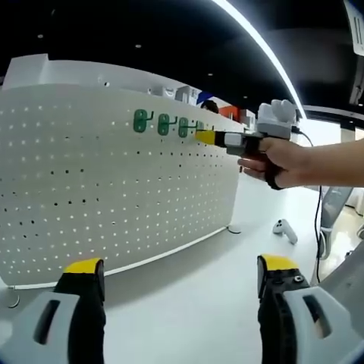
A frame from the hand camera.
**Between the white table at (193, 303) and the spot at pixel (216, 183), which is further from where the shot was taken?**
The spot at pixel (216, 183).

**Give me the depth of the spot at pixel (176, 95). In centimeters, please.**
266.4 cm.

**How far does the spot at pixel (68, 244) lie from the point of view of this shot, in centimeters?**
22.1 cm.

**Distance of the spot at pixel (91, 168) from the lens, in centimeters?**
23.3 cm.

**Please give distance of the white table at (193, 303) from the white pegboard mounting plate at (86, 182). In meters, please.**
0.292 m.

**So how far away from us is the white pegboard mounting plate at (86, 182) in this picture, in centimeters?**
23.2 cm.

